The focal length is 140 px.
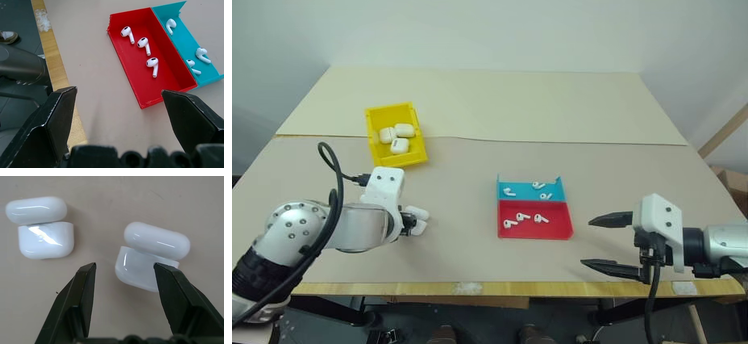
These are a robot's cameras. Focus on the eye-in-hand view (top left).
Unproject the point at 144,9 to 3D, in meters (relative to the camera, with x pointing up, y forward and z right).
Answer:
(0.120, 0.223, 0.056)

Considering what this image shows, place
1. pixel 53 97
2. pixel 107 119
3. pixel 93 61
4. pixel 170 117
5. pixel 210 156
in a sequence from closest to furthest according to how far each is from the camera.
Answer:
pixel 210 156, pixel 53 97, pixel 170 117, pixel 107 119, pixel 93 61

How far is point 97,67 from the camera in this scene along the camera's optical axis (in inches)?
8.28

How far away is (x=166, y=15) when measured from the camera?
0.252m

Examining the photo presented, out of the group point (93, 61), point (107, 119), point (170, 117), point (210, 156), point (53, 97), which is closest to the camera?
point (210, 156)

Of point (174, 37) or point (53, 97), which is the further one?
point (174, 37)

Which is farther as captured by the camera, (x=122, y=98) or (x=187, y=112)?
(x=122, y=98)

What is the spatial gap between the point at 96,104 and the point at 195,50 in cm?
19.3

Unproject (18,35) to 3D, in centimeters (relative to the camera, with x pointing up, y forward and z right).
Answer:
(36.0, 102.6, -68.4)

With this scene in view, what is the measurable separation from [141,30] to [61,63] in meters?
0.147

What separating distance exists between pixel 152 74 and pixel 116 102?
71 mm

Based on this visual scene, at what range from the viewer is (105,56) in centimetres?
21.9

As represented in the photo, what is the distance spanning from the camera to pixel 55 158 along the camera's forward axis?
65 mm

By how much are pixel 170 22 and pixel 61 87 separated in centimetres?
21.6

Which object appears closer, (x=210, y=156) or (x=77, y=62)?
(x=210, y=156)

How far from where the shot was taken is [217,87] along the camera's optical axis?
8.19 inches

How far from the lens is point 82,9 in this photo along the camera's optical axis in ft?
0.839

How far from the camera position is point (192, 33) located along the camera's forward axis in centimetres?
25.0

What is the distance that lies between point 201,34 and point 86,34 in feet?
0.684

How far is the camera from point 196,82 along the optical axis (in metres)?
0.178

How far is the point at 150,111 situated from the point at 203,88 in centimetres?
9.2

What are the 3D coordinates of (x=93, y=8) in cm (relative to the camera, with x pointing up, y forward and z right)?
(14.2, 25.9, -3.2)

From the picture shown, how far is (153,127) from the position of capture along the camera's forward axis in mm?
180
